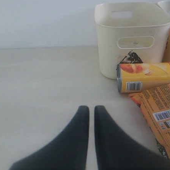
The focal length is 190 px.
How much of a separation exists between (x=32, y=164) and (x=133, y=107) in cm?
36.0

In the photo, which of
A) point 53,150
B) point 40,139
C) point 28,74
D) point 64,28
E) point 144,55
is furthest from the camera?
point 64,28

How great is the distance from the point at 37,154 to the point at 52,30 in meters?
0.62

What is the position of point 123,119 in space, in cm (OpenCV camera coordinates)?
(7.6, 6.7, 37.1)

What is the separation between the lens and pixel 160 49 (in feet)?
1.41

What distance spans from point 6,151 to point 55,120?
0.10m

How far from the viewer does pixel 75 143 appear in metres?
0.07

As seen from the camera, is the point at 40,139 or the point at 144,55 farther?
the point at 144,55

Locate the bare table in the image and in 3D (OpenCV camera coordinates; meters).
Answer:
(29, 88), at (-0.137, 0.008, 0.473)

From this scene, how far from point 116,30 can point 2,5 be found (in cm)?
41.4

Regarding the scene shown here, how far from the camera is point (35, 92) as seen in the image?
0.46 m

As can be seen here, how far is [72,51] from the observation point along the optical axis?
63.8 centimetres

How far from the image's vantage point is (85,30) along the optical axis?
0.64 m

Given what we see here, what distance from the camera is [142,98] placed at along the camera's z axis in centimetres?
35.5

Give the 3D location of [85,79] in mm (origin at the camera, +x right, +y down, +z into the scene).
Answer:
(2, -14, 491)

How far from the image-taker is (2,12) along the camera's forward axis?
61.1 cm

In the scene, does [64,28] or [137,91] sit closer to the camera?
[137,91]

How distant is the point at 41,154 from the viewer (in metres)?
0.07
